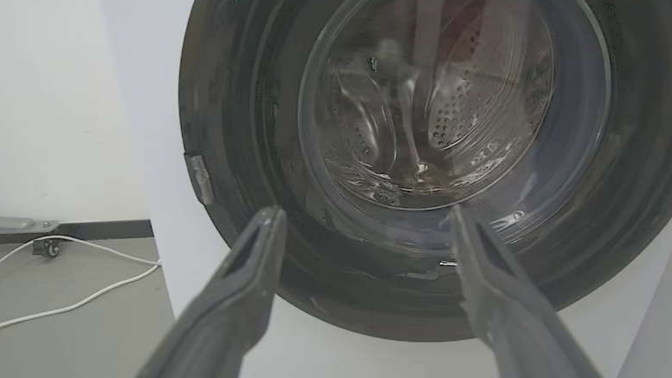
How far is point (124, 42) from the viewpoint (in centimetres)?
37.2

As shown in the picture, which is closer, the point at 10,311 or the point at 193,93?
the point at 193,93

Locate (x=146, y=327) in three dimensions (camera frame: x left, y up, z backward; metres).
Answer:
(0.373, -0.275, -0.874)

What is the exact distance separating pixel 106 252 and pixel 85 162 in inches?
9.18

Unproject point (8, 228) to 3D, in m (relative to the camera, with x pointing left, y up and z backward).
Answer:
(0.824, -0.099, -1.126)

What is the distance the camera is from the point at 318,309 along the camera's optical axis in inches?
18.80

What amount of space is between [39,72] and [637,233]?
1.141m

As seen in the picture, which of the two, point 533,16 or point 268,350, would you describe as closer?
point 533,16

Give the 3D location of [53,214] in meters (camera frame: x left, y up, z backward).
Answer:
(0.723, -0.066, -1.147)

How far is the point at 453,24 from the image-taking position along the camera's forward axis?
40.6cm

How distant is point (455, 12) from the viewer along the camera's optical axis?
0.396 metres

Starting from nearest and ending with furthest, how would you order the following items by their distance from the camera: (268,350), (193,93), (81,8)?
(193,93)
(268,350)
(81,8)

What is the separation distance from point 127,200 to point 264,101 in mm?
893

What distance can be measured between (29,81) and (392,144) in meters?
0.895

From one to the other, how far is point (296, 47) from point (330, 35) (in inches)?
1.29

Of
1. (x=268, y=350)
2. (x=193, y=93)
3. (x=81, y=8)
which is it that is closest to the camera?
(x=193, y=93)

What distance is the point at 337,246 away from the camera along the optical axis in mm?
467

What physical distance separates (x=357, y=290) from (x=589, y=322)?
13.45 inches

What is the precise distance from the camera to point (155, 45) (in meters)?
0.373

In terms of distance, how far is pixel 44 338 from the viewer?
86.1 cm

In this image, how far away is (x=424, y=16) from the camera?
40.0cm

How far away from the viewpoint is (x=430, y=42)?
0.419 meters
